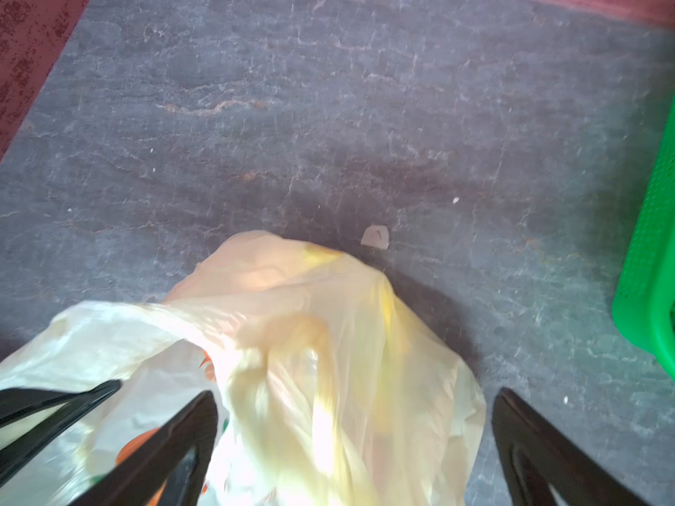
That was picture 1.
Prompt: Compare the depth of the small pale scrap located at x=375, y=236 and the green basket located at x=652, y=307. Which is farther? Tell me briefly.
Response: The small pale scrap is the farther one.

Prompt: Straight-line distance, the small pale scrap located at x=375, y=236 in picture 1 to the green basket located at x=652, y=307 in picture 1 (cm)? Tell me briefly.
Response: Roughly 24.9 centimetres.

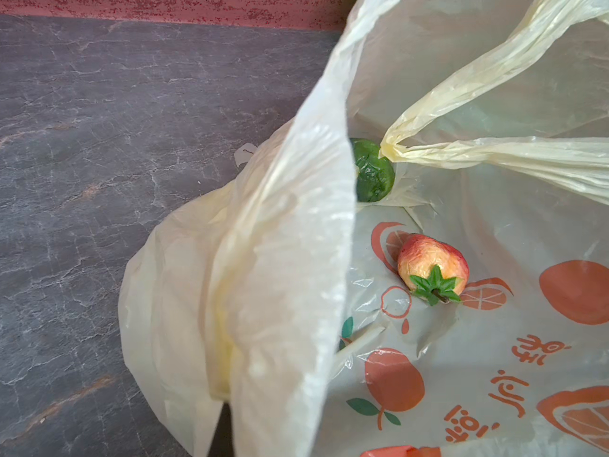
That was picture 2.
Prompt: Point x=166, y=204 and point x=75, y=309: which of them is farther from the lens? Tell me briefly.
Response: I'd go with point x=166, y=204.

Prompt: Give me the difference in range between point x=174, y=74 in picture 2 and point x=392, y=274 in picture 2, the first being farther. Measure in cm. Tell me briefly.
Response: Point x=174, y=74 in picture 2 is farther by 8.8 centimetres.

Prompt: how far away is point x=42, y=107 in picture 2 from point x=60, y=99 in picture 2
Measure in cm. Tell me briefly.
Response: Looks like 2.3 centimetres.

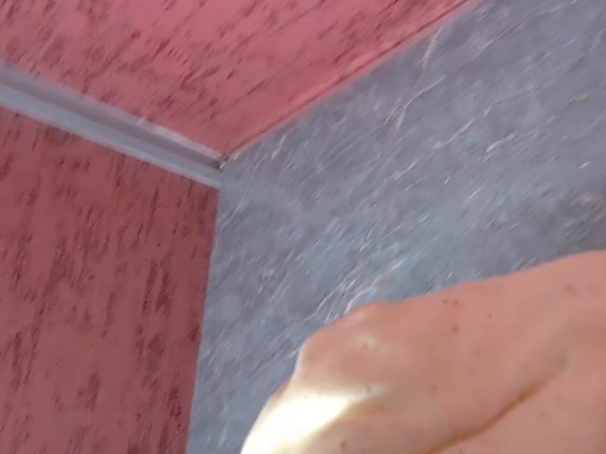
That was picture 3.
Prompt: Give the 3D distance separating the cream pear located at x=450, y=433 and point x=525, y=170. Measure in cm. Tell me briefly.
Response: The distance is about 42.6 centimetres.

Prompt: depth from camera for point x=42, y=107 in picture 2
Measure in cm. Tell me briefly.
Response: Around 31.5 centimetres.

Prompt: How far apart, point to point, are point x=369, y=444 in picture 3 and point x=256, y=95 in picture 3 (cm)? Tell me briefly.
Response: Looks like 76.5 centimetres.

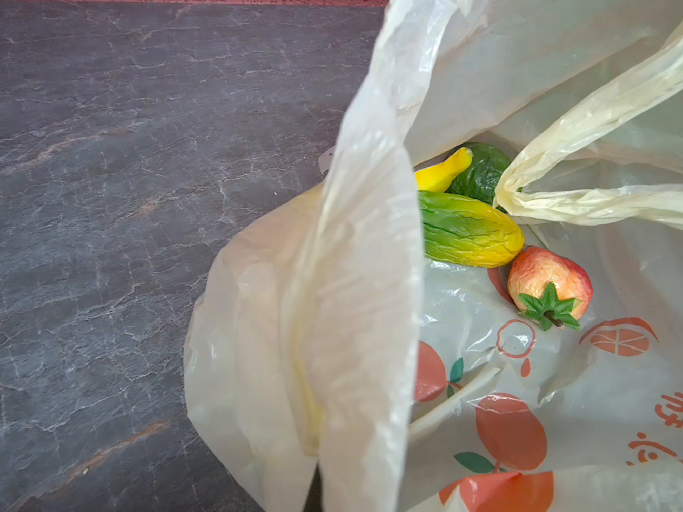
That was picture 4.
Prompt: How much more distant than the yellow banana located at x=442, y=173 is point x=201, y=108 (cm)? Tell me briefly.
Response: I'd say 8.6 centimetres.

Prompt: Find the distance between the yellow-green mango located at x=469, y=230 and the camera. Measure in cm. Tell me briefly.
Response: 26.9 centimetres.

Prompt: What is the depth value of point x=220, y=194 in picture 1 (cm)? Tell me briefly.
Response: That's 39.3 centimetres.

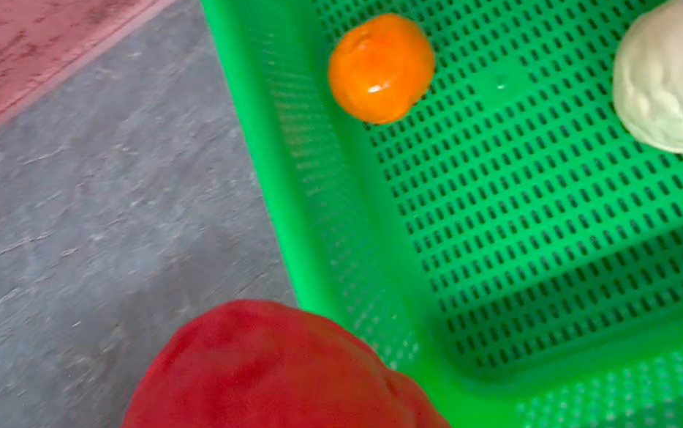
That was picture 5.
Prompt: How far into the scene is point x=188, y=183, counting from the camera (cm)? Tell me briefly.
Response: The depth is 37.3 centimetres.

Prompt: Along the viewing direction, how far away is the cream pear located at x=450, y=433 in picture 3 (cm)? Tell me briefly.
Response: The cream pear located at x=450, y=433 in picture 3 sits about 8.1 centimetres away.

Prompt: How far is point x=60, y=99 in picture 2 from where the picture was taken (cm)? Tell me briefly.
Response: Point x=60, y=99 in picture 2 sits about 33.0 centimetres away.

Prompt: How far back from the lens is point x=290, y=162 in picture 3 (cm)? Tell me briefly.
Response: Maybe 78.0 centimetres.

